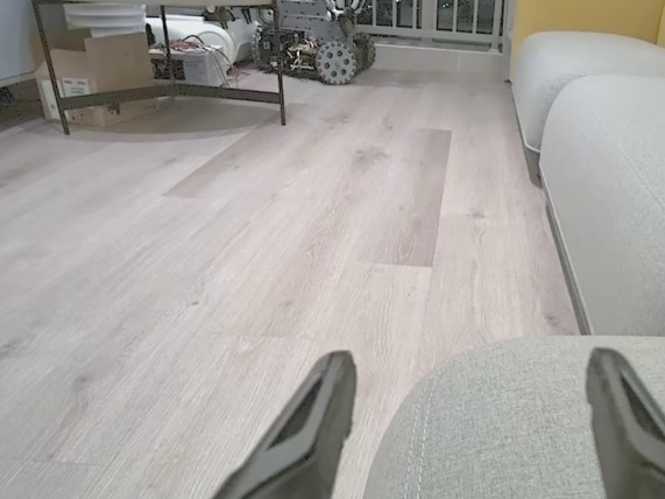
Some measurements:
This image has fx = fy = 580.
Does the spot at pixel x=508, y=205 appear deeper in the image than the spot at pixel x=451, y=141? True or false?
False
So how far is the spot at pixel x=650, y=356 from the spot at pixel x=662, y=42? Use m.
~2.38 m
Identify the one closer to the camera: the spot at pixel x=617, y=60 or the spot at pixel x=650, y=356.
The spot at pixel x=650, y=356
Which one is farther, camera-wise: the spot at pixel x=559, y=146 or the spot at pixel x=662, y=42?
The spot at pixel x=662, y=42
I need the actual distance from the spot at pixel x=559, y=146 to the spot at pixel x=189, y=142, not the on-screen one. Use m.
~1.28 m
